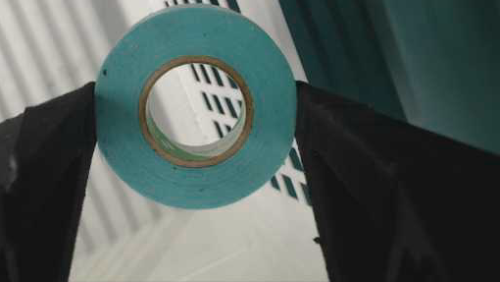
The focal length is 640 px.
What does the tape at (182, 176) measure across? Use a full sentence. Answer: Edge to edge, the tape at (182, 176) spans 0.046 metres.
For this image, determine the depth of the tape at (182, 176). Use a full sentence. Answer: Measured from the camera, the tape at (182, 176) is 0.156 metres away.
